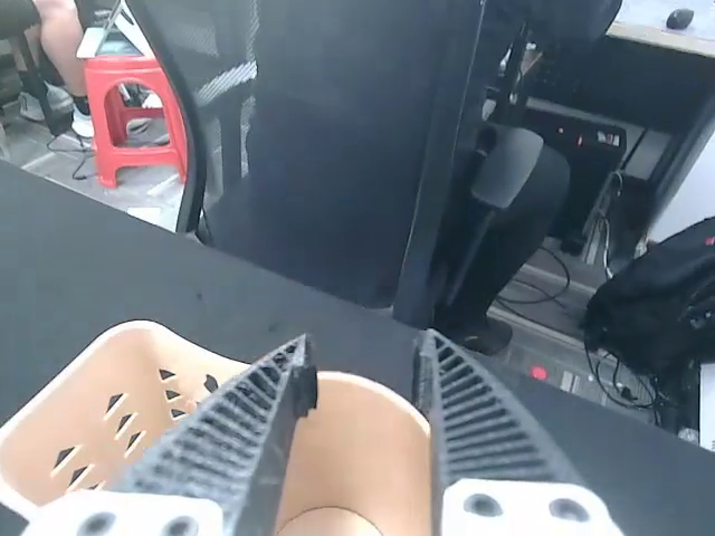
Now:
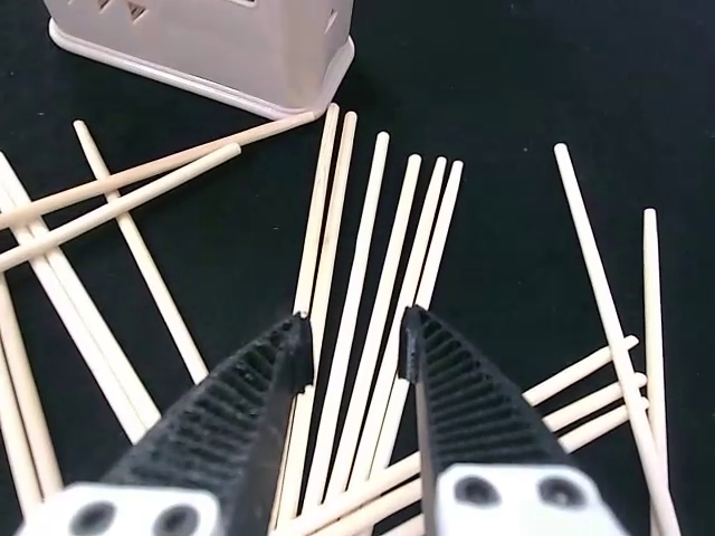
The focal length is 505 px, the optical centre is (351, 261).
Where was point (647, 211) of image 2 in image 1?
out of view
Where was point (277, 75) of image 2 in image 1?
out of view
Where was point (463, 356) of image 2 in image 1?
on the gripper
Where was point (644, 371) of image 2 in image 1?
out of view
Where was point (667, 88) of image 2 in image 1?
out of view
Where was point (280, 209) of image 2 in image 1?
out of view
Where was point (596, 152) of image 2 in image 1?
out of view
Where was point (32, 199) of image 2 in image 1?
out of view
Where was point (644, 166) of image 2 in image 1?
out of view
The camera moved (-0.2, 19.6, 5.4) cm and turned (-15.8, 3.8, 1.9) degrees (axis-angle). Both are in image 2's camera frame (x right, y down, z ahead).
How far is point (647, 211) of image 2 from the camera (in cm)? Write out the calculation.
Match in image 1: out of view, so can't triangulate
Estimated depth ≈ 23.5 cm
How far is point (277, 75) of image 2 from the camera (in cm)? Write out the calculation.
Match in image 1: out of view, so can't triangulate
Estimated depth ≈ 21.9 cm
